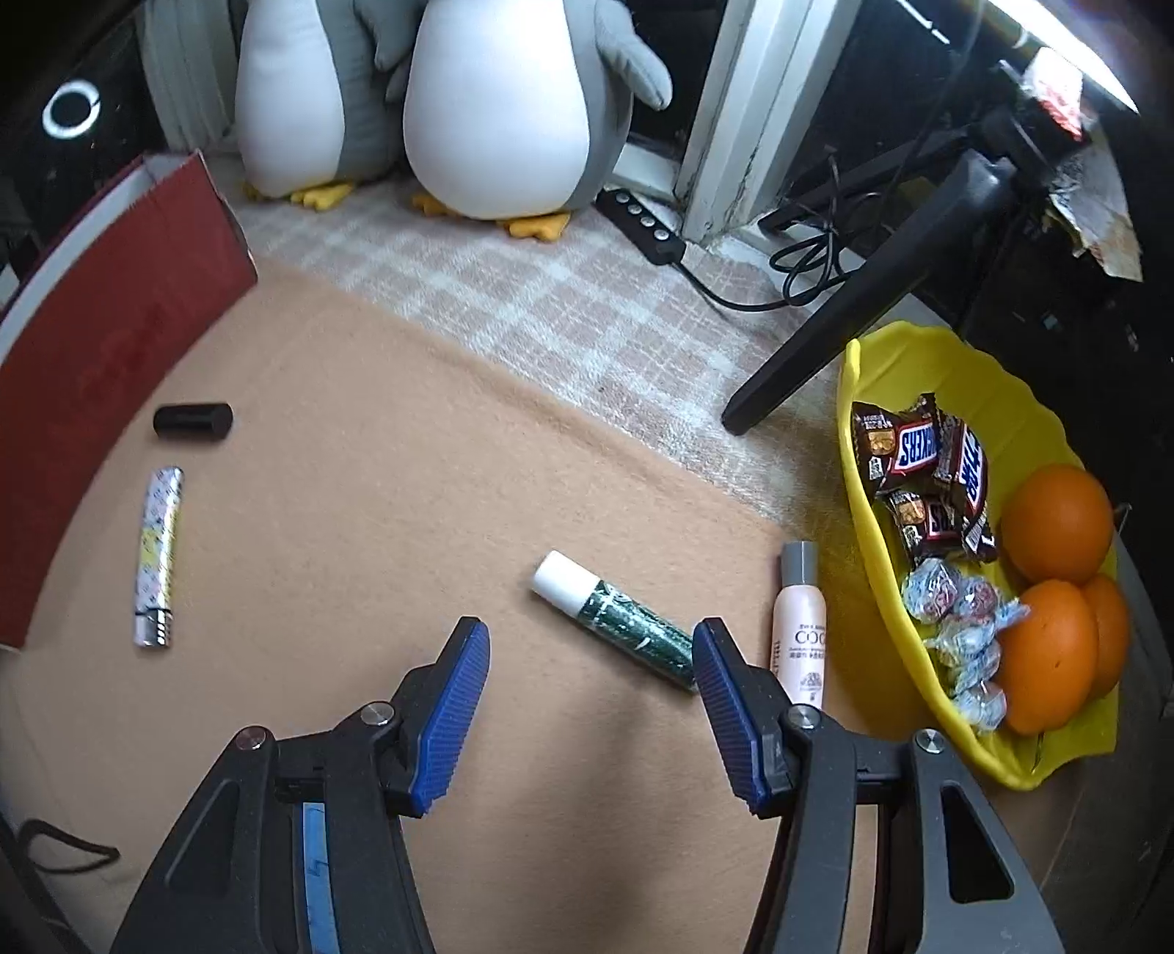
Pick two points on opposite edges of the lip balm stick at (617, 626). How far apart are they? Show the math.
Real size ≈ 1.5 cm
Edges: (608, 641), (634, 601)
Size in the image = √((634 - 608)² + (641 - 601)²) = 48 px
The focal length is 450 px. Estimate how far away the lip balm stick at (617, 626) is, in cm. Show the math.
Depth = focal length · real size / size in the image = 450 · 1.5 / 48 = 14.1 cm
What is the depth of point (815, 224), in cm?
21.1
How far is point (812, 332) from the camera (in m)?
0.148
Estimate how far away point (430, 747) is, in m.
0.071
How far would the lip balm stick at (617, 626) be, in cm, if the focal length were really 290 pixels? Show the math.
Depth = focal length · real size / size in the image = 290 · 1.5 / 48 = 9.1 cm
